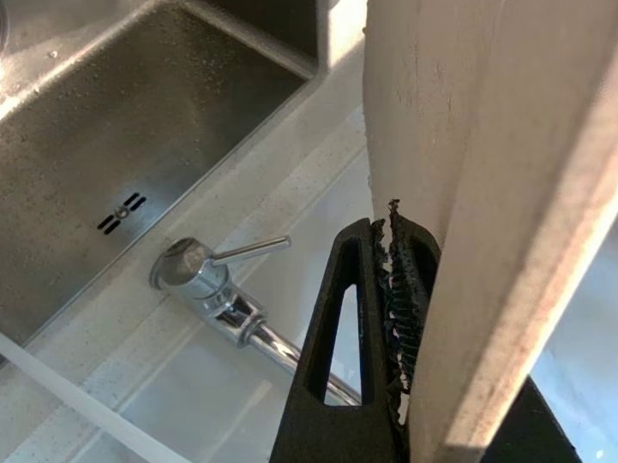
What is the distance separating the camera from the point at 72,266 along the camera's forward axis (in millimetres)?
501

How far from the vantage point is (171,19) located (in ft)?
2.093

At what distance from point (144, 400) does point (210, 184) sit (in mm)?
222

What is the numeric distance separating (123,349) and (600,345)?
0.496 meters

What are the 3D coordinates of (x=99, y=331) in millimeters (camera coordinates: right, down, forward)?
(-194, 93, 513)

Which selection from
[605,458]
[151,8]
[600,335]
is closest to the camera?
[605,458]

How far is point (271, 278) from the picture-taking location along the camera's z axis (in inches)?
23.61

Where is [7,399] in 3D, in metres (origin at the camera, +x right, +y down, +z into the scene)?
(-0.251, 0.140, 0.461)

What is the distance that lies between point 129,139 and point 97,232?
0.347 feet

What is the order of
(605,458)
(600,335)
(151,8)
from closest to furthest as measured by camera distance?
(605,458)
(600,335)
(151,8)

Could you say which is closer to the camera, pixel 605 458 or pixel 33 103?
pixel 605 458

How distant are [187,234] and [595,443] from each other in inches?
17.77

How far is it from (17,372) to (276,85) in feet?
1.225

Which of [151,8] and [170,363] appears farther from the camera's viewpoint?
[151,8]

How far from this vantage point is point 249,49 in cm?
62.6

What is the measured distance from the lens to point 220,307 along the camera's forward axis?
1.663 feet

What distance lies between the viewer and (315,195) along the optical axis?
0.655 m

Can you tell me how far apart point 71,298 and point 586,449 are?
504 mm

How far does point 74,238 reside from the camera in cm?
51.3

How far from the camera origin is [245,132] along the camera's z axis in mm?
575

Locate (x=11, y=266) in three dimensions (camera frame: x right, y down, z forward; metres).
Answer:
(-0.265, 0.032, 0.498)

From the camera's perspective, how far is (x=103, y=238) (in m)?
0.515

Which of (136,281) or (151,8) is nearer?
(136,281)
